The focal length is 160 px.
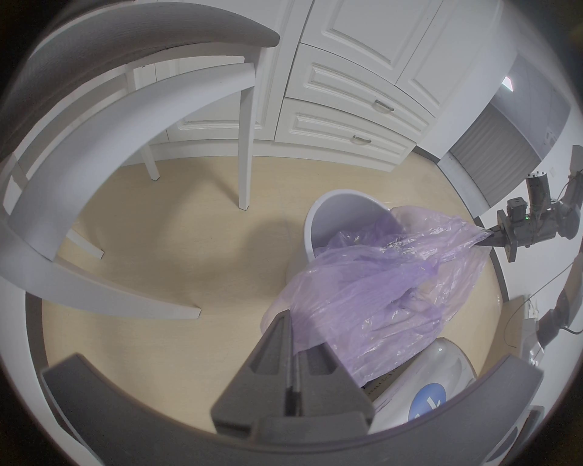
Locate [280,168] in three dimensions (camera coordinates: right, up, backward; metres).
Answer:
(-0.046, 0.274, -0.626)

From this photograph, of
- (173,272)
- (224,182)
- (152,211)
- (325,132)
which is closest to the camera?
(173,272)

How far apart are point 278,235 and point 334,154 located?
1.702ft

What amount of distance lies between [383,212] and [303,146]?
0.496 metres

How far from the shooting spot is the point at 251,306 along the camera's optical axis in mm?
359

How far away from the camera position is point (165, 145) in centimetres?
44.2

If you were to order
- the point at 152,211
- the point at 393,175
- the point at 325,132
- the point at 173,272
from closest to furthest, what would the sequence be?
the point at 173,272
the point at 152,211
the point at 325,132
the point at 393,175

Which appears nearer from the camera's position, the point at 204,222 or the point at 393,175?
the point at 204,222

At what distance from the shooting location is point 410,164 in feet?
3.798

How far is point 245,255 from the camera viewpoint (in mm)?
418

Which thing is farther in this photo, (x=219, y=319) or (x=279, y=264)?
(x=279, y=264)

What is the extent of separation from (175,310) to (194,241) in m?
0.237

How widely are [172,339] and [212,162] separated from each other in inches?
23.81

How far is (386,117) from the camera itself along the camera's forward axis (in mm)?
520

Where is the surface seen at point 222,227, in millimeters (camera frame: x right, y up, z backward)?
(-203, 17, -439)

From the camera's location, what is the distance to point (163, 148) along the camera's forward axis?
0.452 m

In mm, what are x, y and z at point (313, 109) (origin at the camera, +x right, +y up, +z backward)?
(79, 451, -478)

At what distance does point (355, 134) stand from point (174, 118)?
0.726 meters

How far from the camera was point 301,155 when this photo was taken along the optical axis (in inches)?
26.55

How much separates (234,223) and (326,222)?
27.7 centimetres

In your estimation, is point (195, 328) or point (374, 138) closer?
point (195, 328)

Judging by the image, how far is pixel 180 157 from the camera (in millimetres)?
518

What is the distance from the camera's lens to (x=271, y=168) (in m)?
0.615
